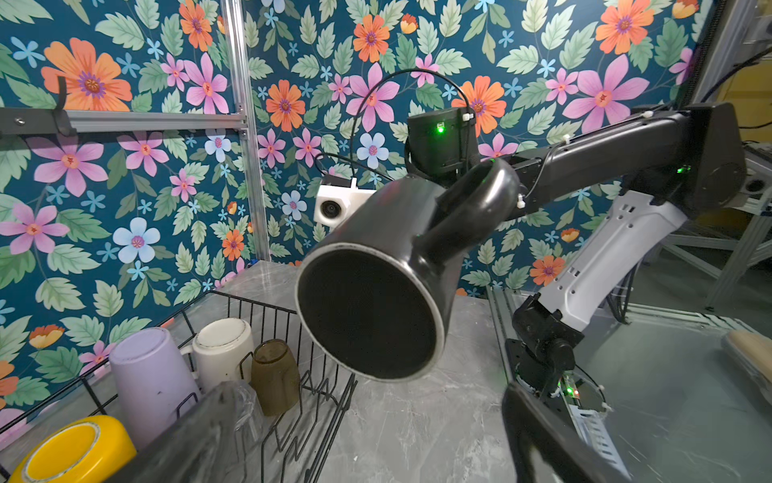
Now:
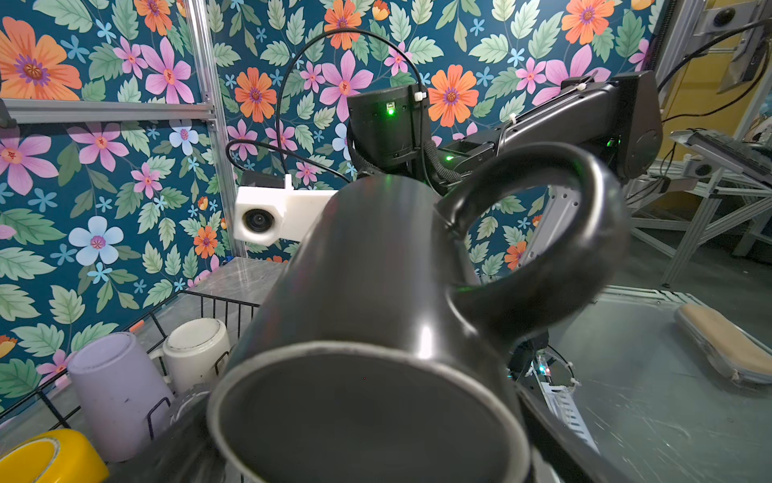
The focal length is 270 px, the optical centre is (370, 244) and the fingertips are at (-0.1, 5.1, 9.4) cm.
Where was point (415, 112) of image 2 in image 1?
[463, 130]
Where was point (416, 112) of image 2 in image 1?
[464, 130]
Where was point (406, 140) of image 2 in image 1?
[453, 153]
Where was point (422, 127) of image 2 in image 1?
[468, 142]
